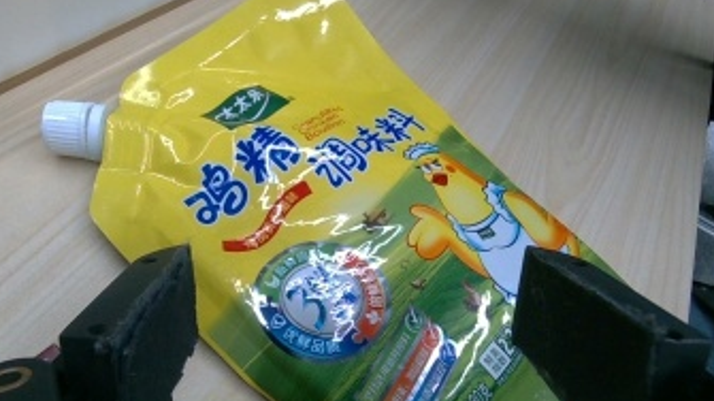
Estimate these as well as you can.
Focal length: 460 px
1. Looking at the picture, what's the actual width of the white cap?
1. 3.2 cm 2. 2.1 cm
2
